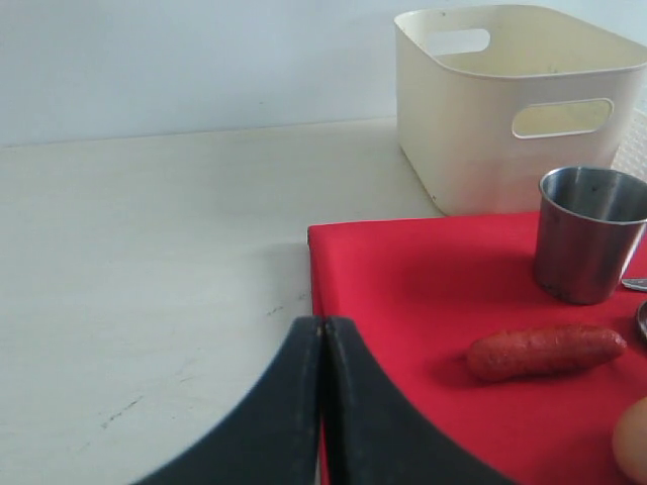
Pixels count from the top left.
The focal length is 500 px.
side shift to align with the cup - 206 millimetres right
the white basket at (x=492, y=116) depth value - 420 millimetres
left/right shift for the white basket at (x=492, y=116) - 142 millimetres right
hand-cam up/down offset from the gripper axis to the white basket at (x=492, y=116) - 6 millimetres up
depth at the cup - 383 millimetres
